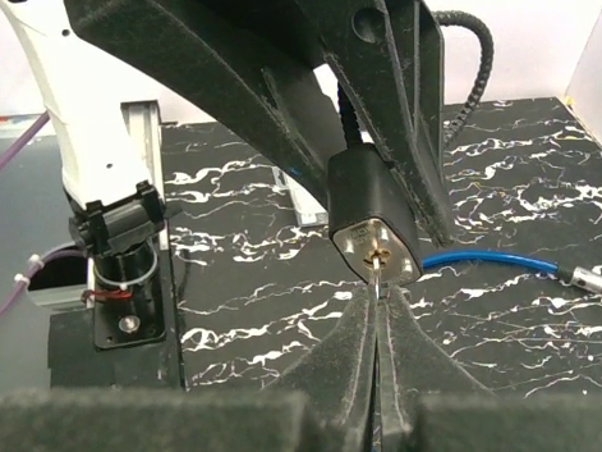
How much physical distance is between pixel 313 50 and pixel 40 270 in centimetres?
57.3

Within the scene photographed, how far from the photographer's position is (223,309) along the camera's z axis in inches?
25.18

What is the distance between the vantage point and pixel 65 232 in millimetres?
709

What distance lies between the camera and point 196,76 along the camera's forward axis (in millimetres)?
151

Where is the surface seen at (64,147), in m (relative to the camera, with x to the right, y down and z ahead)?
(-0.201, -0.067, 0.512)

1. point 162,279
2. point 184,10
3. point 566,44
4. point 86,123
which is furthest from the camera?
point 566,44

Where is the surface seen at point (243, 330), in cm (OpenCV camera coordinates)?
(-6.0, 11.4, 62.0)

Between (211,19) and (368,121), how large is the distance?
5.0cm

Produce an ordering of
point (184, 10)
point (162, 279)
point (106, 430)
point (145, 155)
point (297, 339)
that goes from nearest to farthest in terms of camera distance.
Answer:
point (106, 430), point (184, 10), point (297, 339), point (162, 279), point (145, 155)

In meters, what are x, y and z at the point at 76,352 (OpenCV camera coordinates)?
(-0.224, 0.128, 0.599)

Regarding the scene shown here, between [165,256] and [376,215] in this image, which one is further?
[165,256]

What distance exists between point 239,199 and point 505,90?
54.6cm

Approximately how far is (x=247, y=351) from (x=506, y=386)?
11.16 inches

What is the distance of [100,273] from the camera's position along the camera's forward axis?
0.626 meters

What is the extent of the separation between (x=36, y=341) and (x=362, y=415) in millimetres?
614

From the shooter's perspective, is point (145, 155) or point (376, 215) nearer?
point (376, 215)

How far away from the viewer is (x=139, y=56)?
144 millimetres

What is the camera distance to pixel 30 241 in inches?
27.40

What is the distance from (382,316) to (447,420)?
85mm

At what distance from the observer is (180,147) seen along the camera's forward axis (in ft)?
2.713

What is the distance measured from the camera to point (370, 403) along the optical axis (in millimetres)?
76

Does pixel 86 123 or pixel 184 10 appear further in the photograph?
pixel 86 123

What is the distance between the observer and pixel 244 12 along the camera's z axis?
0.521 ft
